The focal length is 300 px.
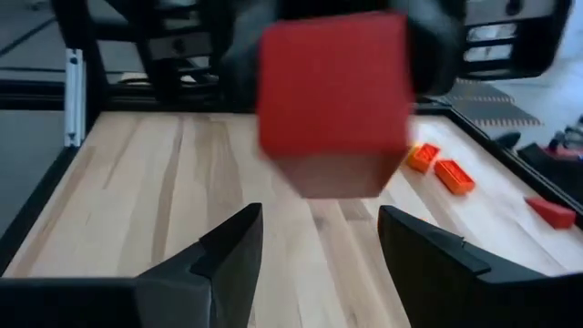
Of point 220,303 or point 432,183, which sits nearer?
point 220,303

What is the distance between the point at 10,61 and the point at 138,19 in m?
3.339

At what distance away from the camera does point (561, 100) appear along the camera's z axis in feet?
11.208

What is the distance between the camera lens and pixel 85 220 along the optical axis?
33.9 centimetres

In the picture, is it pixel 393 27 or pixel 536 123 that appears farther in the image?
pixel 536 123

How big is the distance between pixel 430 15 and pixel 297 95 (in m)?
0.041

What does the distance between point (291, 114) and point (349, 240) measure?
1.074 ft

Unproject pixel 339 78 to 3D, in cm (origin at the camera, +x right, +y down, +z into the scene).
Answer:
(0.9, -1.9, 6.5)

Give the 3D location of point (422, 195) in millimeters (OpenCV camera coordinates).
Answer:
(193, 49, 456)

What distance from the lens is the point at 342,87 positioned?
2.54 inches

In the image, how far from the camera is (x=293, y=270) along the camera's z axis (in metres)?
0.324

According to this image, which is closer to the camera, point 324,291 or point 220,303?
point 220,303

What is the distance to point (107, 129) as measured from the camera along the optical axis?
0.486 meters

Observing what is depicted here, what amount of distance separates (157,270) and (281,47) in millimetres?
56

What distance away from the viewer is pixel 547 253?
39.2 centimetres

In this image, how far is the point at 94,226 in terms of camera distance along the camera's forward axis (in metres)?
0.334

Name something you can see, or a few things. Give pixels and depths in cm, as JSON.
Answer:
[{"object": "block", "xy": [332, 91], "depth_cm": 6.5}]

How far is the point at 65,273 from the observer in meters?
0.287
